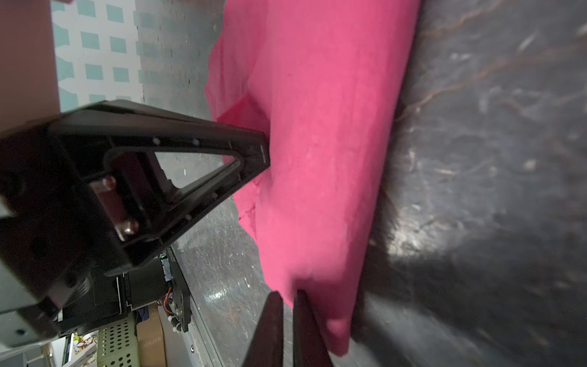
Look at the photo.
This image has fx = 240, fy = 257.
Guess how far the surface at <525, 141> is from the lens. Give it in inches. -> 1.9 inches
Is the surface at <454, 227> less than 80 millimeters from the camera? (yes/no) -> Yes
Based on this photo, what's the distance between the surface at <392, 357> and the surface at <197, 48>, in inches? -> 9.0 inches
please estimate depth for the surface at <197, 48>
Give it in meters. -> 0.198 meters
